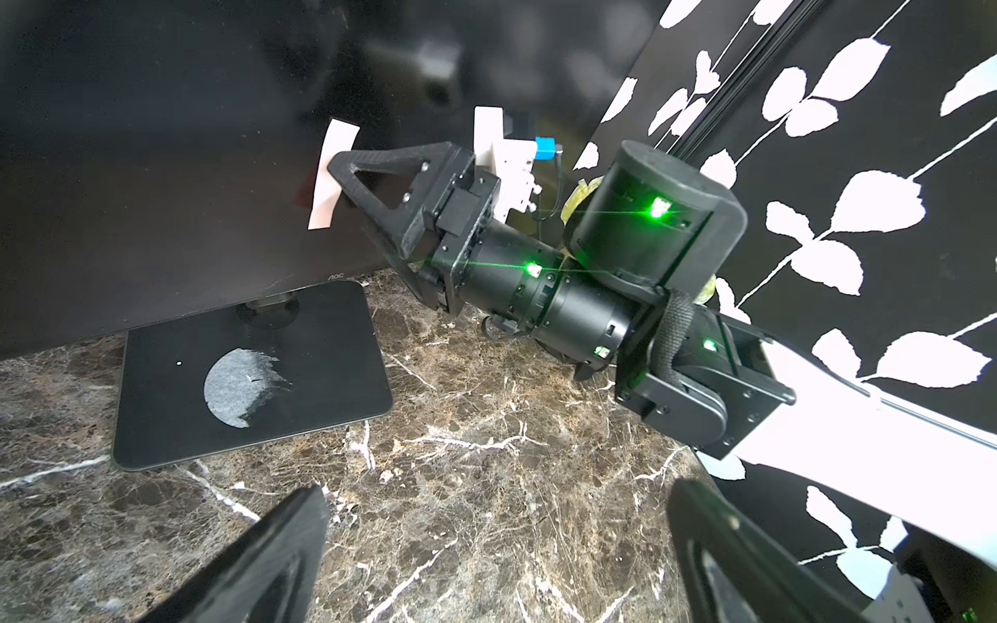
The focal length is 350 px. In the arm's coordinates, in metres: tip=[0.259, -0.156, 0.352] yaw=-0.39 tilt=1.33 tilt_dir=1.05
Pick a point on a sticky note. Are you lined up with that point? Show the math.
Sticky note: at (323, 207)
Where the gripper would land, going straight down: below the image
Offset right in the image ≈ -0.100 m
Offset up in the image ≈ 0.201 m
Image right, in the arm's axes = (cos(yaw), sin(yaw)) = (cos(-0.39), sin(-0.39)) = (0.925, -0.380)
Image up, in the arm's axes = (-sin(yaw), cos(yaw)) = (0.380, 0.925)
Move = offset right × image right + offset up × image up = -0.100 × (0.925, -0.380) + 0.201 × (0.380, 0.925) = (-0.016, 0.224) m
New position = tip + move = (0.259, -0.156) + (-0.016, 0.224) = (0.243, 0.068) m
Distance to move = √((-0.016)² + 0.224²) = 0.225 m
Lined up (within 0.02 m)? 0.225 ≥ 0.02, so no
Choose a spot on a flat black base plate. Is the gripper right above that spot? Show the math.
Flat black base plate: at (162, 410)
Where the gripper would land, going straight down: below the image
Offset right in the image ≈ -0.195 m
Offset up in the image ≈ 0.149 m
Image right, in the arm's axes = (cos(yaw), sin(yaw)) = (cos(-0.39), sin(-0.39)) = (0.925, -0.380)
Image up, in the arm's axes = (-sin(yaw), cos(yaw)) = (0.380, 0.925)
Move = offset right × image right + offset up × image up = -0.195 × (0.925, -0.380) + 0.149 × (0.380, 0.925) = (-0.124, 0.212) m
New position = tip + move = (0.259, -0.156) + (-0.124, 0.212) = (0.135, 0.056) m
Distance to move = √((-0.124)² + 0.212²) = 0.246 m
Lined up (within 0.02 m)? 0.246 ≥ 0.02, so no
